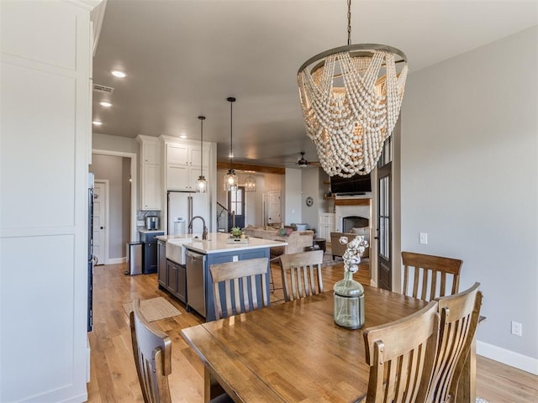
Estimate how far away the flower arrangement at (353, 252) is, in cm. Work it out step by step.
Edge pixels: (355, 236), (355, 273)
Real size ≈ 21.1 cm
Apparent size = 273 − 236 = 37 px
Focal length ≈ 290 px
Distance from the camera = focal length × real size / apparent size = 290 × 21.1 / 37 = 165.4 cm
